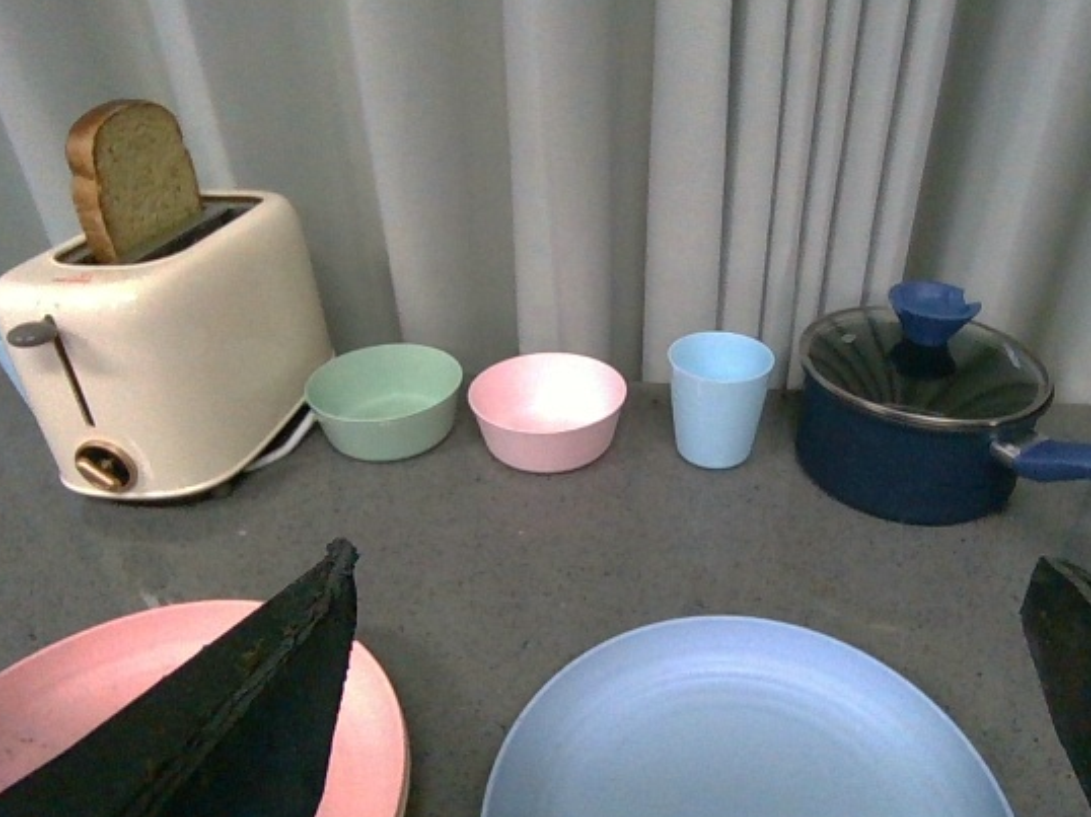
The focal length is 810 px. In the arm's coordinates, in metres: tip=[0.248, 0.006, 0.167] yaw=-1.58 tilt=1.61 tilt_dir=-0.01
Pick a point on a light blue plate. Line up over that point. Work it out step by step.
Light blue plate: at (722, 745)
Where the gripper would land: below the image
Offset right in the image ~ 0.035 m
Offset up in the image ~ 0.189 m
Image right, in the arm's axes = (cos(yaw), sin(yaw)) = (cos(-1.58), sin(-1.58)) = (-0.009, -1.000)
Image up, in the arm's axes = (-sin(yaw), cos(yaw)) = (1.000, -0.009)
Move = offset right * image right + offset up * image up = 0.035 * (-0.009, -1.000) + 0.189 * (1.000, -0.009) = (0.189, -0.037) m
Goal = tip + move = (0.248, 0.006) + (0.189, -0.037) = (0.437, -0.031) m
Distance to move = sqrt(0.189**2 + (-0.037)**2) = 0.193 m
Lined up to begin with (within 0.02 m)? 0.193 >= 0.02, so no
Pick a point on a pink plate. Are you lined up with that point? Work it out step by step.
Pink plate: at (51, 698)
Where the gripper would land: below the image
Offset right in the image ~ -0.289 m
Offset up in the image ~ 0.197 m
Image right, in the arm's axes = (cos(yaw), sin(yaw)) = (cos(-1.58), sin(-1.58)) = (-0.009, -1.000)
Image up, in the arm's axes = (-sin(yaw), cos(yaw)) = (1.000, -0.009)
Move = offset right * image right + offset up * image up = -0.289 * (-0.009, -1.000) + 0.197 * (1.000, -0.009) = (0.200, 0.287) m
Goal = tip + move = (0.248, 0.006) + (0.200, 0.287) = (0.448, 0.293) m
Distance to move = sqrt(0.200**2 + 0.287**2) = 0.350 m
Lined up (within 0.02 m)? 0.350 >= 0.02, so no
